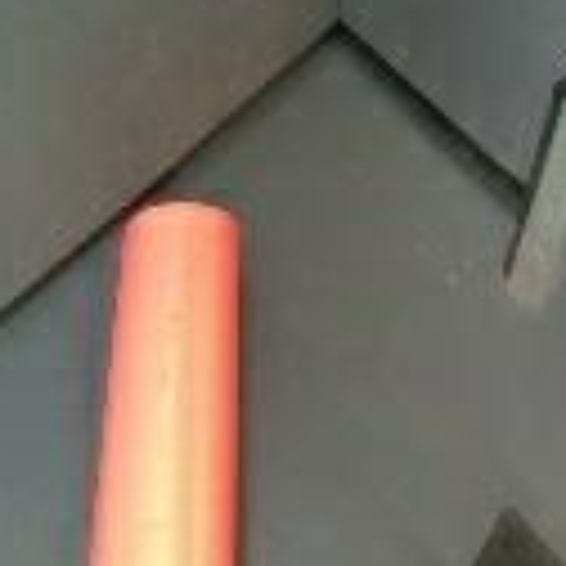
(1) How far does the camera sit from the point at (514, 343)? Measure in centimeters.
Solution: roughly 31.9 centimeters
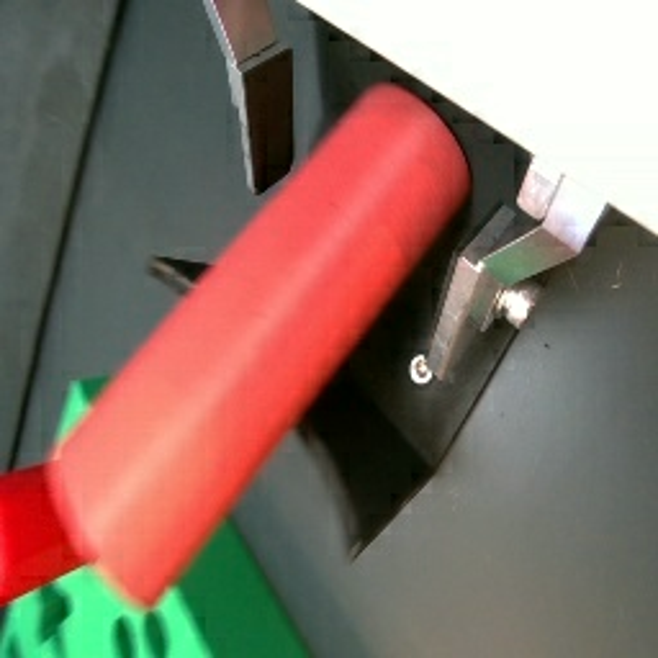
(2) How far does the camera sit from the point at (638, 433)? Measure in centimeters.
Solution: roughly 13.9 centimeters
